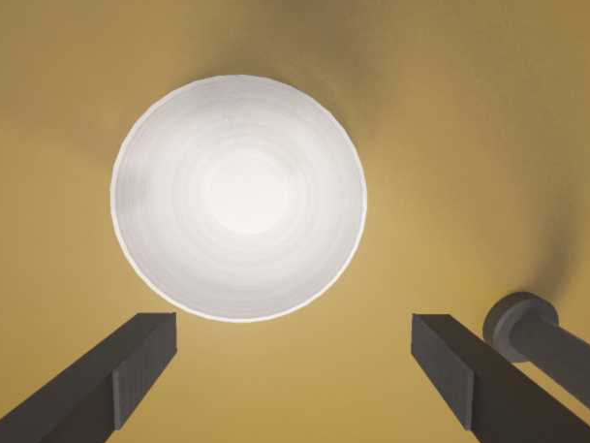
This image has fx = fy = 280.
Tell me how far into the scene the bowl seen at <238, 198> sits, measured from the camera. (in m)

0.277 meters

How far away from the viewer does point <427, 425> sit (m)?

0.392 meters

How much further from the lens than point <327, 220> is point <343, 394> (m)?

0.092 meters

